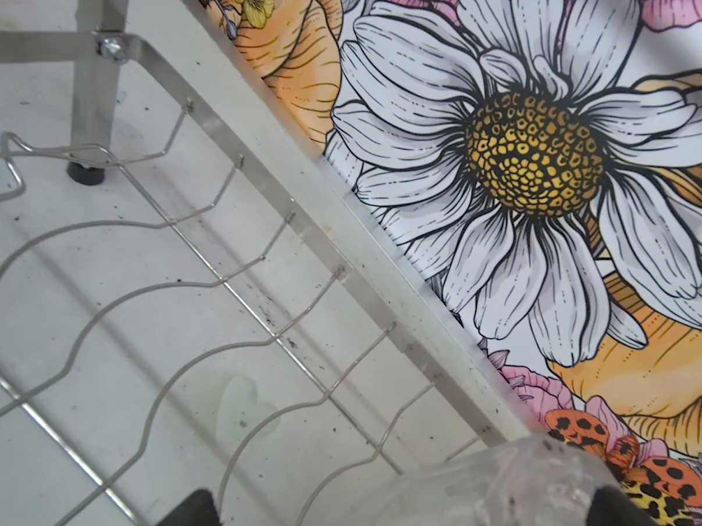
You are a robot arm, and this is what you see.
* **TCP to the dish rack near (x=167, y=331) along tool axis:** 10.9 centimeters
* **the dish rack near (x=167, y=331) lateral offset from jaws:** Left by 11.8 centimeters
